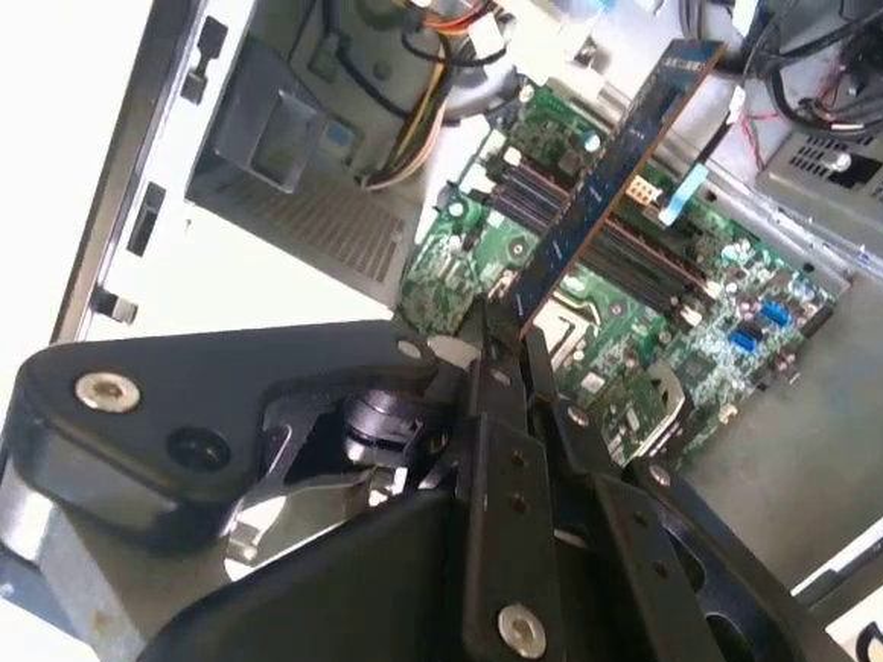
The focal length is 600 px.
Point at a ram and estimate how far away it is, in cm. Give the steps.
Pixel: (611, 166)
Endpoints: (513, 310), (701, 42)
Apparent span = √((701 - 513)² + (310 - 42)²) = 327 px
Real span ≈ 7.6 cm
Distance = focal length · real span / apparent span = 600 · 7.6 / 327 = 13.9 cm
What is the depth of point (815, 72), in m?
0.32
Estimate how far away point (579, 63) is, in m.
0.32
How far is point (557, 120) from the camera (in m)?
0.33
